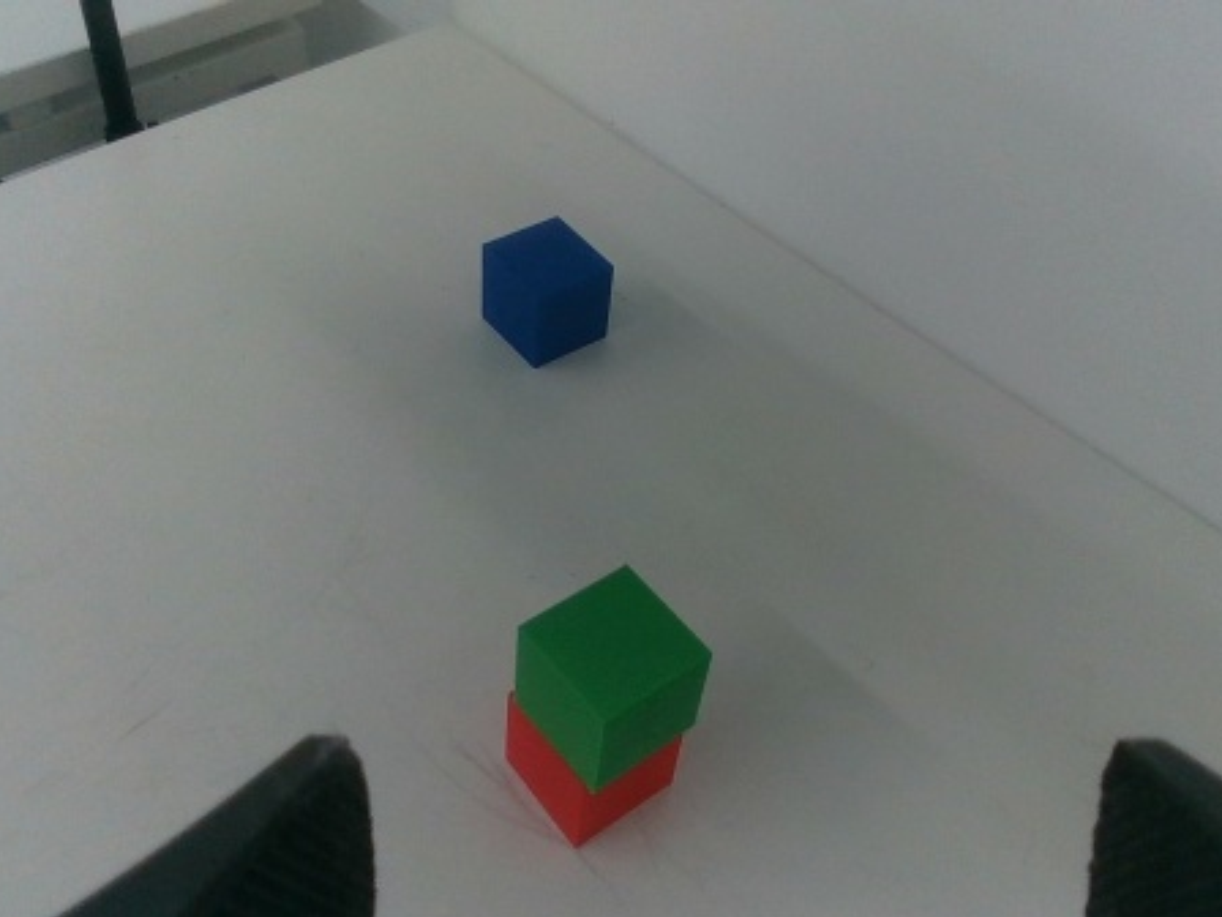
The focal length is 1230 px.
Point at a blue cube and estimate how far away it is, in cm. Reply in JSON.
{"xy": [544, 293], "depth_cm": 62.6}
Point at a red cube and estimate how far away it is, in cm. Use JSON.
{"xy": [585, 814], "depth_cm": 46.5}
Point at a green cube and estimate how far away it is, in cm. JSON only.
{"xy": [612, 670], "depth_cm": 42.3}
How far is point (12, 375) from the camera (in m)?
0.610
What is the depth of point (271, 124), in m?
0.781
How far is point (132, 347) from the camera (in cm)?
63.2
